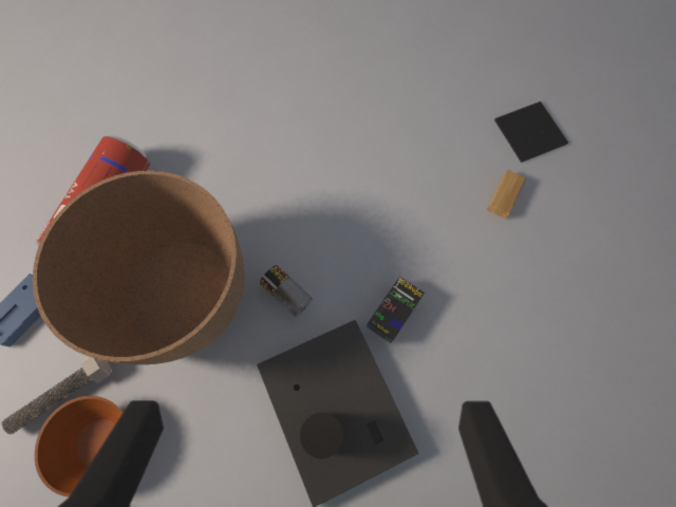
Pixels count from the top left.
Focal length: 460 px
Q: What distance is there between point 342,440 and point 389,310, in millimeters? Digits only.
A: 127
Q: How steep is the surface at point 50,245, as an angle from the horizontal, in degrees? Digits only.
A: 89
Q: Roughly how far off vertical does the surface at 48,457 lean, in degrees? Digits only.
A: 29
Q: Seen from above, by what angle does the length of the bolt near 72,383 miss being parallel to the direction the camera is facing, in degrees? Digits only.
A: 51
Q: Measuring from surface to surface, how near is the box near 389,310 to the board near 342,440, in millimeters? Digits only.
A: 9
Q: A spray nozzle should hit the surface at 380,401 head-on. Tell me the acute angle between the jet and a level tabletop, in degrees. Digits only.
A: 90
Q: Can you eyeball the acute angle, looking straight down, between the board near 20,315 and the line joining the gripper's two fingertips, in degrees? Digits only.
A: 54
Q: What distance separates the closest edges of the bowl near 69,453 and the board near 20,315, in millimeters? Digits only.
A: 97
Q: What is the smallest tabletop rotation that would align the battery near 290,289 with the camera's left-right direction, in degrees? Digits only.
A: 43
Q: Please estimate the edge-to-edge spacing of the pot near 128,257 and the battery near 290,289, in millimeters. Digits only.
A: 18
